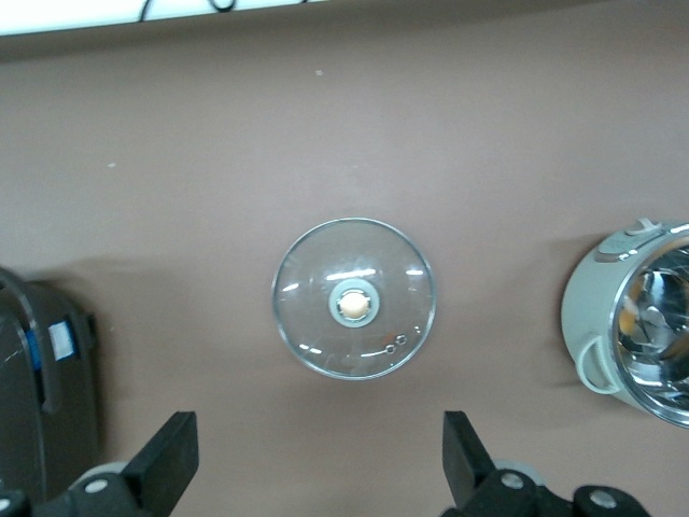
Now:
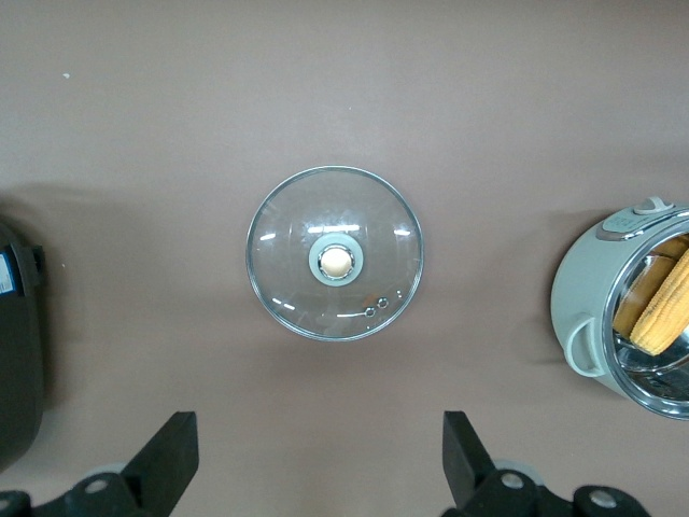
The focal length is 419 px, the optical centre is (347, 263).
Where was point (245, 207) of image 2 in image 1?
[269, 262]
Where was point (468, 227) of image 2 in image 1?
[474, 262]
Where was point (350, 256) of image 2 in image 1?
[367, 299]
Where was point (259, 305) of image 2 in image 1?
[288, 351]
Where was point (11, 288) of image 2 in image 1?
[71, 352]
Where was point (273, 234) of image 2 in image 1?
[296, 284]
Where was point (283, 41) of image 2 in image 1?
[292, 116]
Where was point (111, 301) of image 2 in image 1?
[155, 357]
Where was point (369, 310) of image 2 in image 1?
[390, 347]
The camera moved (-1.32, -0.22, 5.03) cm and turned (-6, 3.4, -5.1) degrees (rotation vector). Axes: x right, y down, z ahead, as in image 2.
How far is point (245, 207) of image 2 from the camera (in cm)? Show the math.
In image 1: (269, 262)
Lens distortion: small
Without the rotation = (269, 262) rotated by (6, -3.4, 5.1) degrees = (245, 209)
Disparity in y = 209 - 207 = 2 px, too small to triangulate
Estimated depth ≈ 55.5 cm
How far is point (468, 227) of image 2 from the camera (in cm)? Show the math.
In image 1: (474, 262)
Lens distortion: small
Without the rotation = (474, 262) rotated by (6, -3.4, 5.1) degrees = (449, 228)
Disparity in x = 449 - 468 = -19 px
Pixels from centre = 449 - 347 = 102 px
Depth = (focal length × move right - pixels from centre × move ahead) / disparity = (419 × (-1.32) - 102 × 5.03) / (-19) = (-553.08 - 513.06) / (-19) = -1066.14 / (-19) = 56.1 cm
